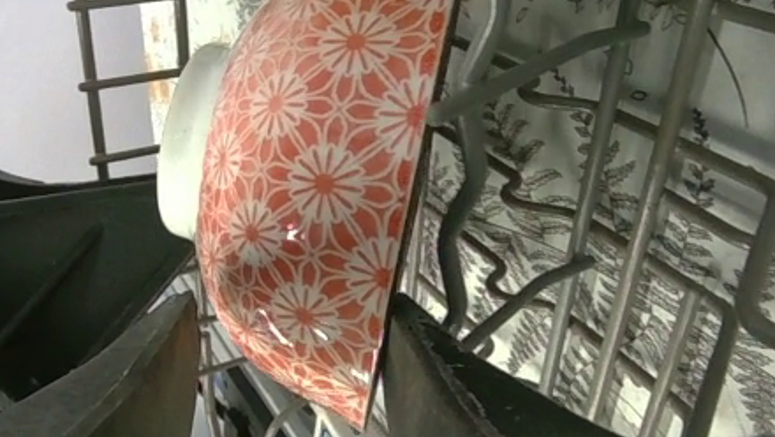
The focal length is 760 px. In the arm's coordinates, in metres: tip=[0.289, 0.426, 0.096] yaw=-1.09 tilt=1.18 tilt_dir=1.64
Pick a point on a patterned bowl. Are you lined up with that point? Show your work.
Patterned bowl: at (314, 171)
Spot straight below the gripper: (288, 306)
Offset right in the picture: about 0.006 m
Offset up in the picture: about 0.031 m
Picture right, in the arm's axes = (cos(yaw), sin(yaw)) = (cos(-1.09), sin(-1.09)) = (0.462, -0.887)
Picture up, in the arm's axes = (-sin(yaw), cos(yaw)) = (0.887, 0.462)
Move = offset right * picture right + offset up * picture up = 0.006 * (0.462, -0.887) + 0.031 * (0.887, 0.462) = (0.030, 0.009) m
Goal = tip + move = (0.289, 0.426) + (0.030, 0.009) = (0.319, 0.435) m
Distance to move = sqrt(0.030^2 + 0.009^2) = 0.031 m
Lined up (within 0.02 m)? 0.031 >= 0.02, so no
